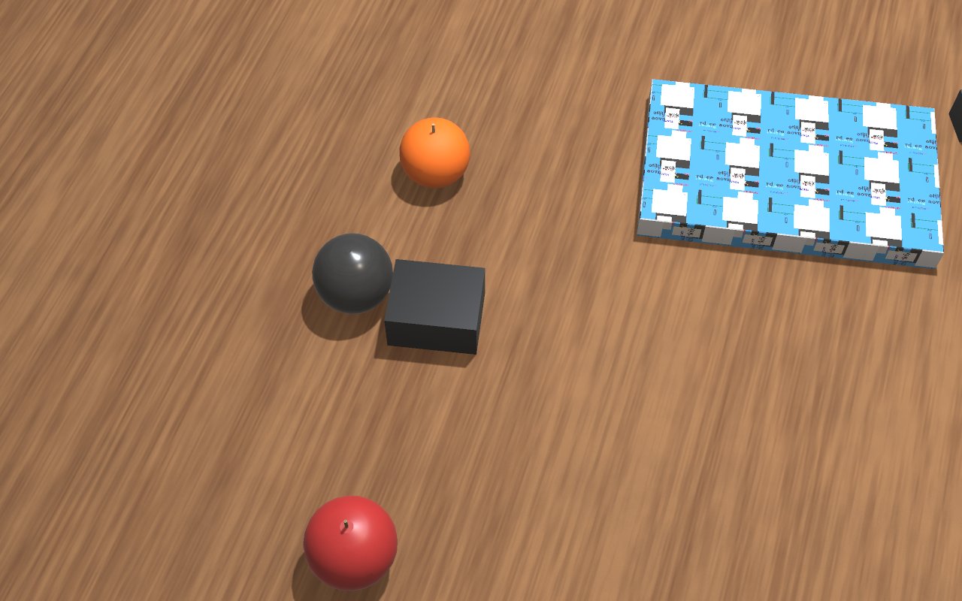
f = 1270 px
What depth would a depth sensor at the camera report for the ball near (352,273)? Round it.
Estimated at 101 centimetres.
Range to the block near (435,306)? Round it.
I'd estimate 102 centimetres.
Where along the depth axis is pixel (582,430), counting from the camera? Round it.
It's 101 centimetres away.
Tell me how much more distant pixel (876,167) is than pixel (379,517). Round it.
I'd say 20 centimetres.
